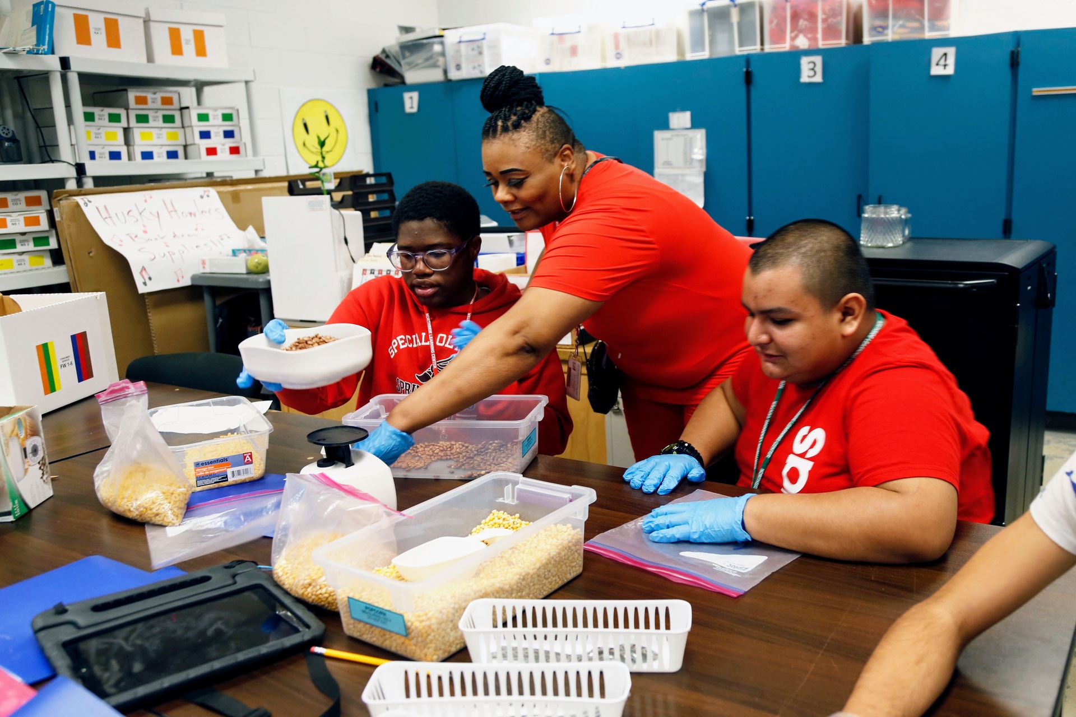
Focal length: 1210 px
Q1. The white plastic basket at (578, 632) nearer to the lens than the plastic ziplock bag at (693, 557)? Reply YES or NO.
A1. YES

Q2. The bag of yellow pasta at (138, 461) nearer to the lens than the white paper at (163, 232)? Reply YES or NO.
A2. YES

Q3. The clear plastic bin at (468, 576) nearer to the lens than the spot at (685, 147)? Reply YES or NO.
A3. YES

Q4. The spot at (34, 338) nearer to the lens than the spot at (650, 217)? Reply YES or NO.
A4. NO

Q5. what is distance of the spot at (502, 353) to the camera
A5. approx. 1.90m

